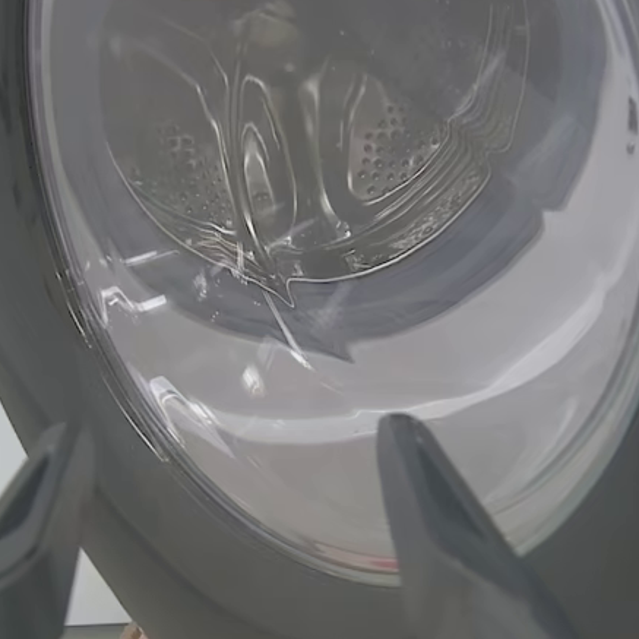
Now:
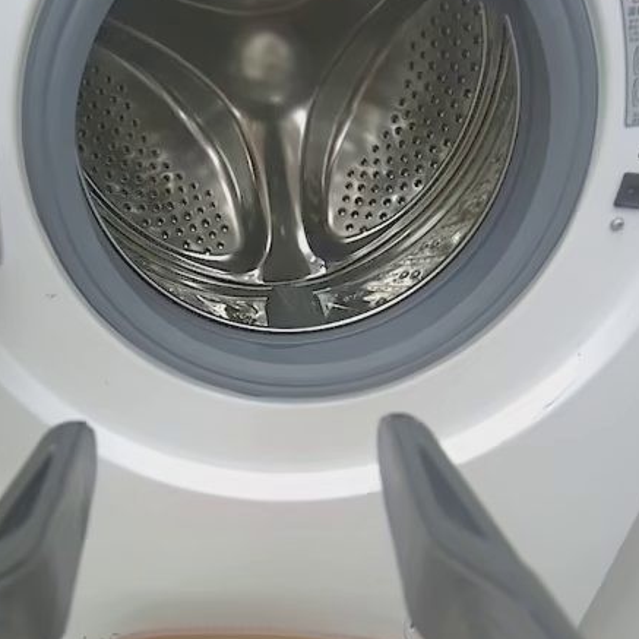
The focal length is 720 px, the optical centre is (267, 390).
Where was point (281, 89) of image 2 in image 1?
[294, 57]
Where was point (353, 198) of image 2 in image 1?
[372, 160]
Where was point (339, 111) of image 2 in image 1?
[353, 75]
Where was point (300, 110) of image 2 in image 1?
[314, 76]
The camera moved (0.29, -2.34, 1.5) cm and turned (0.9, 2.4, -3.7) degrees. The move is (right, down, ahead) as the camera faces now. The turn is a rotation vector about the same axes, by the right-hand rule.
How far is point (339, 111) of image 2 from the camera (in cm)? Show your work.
Same point in image 1: (353, 75)
Lens distortion: small
Without the rotation = (353, 75) rotated by (-0.9, -2.4, 3.7) degrees = (342, 95)
Parallax in y = 95 - 111 = -16 px
Pixels from centre = 95 - 390 = -295 px
Depth = (focal length * move down - pixels from centre * move ahead) / parallax = (720 * (-2.34) - (-295) * 1.5) / (-16) = (-1684.8 - (-442.5)) / (-16) = -1242.3 / (-16) = 77.6 cm
